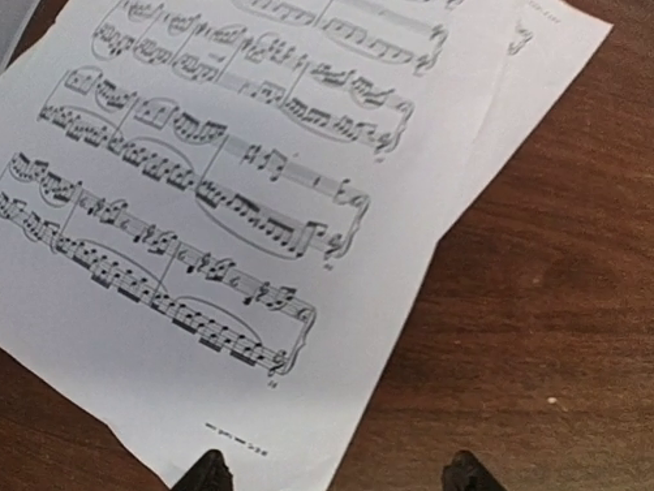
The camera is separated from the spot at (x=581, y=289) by 0.162 m.
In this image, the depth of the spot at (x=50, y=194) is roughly 0.158 m.
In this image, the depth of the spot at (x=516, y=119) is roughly 0.175 m.
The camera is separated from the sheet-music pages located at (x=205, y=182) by 0.162 m.
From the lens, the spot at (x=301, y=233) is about 0.160 m away.
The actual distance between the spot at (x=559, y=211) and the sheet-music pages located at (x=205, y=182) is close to 0.146 m.
